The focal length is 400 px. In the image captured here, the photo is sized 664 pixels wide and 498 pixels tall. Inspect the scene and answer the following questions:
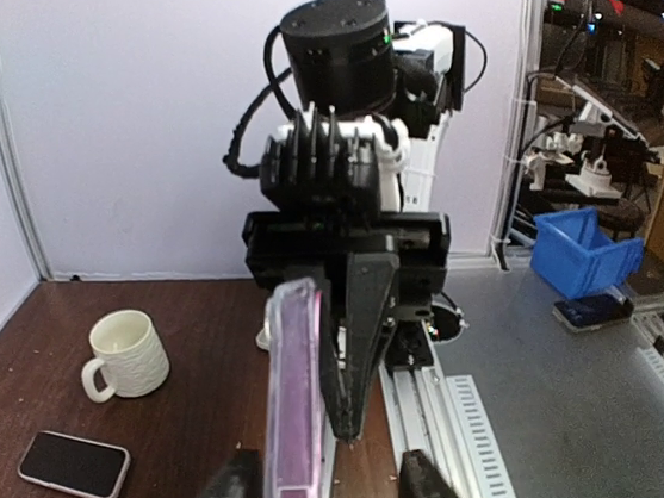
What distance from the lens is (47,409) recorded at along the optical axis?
44.5 centimetres

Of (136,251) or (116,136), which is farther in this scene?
(136,251)

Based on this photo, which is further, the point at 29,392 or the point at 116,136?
the point at 116,136

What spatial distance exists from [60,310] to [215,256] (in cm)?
33.7

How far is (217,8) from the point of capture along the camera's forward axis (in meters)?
0.56

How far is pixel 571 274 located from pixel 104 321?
78.0 cm

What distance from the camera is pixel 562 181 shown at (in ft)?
3.96

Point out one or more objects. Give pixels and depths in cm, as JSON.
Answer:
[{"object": "mug", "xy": [125, 354], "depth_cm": 45.2}]

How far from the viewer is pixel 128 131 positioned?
2.153ft

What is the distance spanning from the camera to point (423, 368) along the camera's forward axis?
539mm

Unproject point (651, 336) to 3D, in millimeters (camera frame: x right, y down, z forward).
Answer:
(584, 154, 561)

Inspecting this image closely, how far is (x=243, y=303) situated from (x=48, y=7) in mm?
679

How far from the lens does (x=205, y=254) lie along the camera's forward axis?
0.79 m

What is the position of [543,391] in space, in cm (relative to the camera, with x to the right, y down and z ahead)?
(29.9, 19.8, 48.8)

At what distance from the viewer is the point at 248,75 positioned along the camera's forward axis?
2.046 feet

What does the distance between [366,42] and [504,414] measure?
472mm

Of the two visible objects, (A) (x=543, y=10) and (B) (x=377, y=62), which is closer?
(B) (x=377, y=62)

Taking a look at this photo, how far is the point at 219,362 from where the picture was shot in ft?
1.81
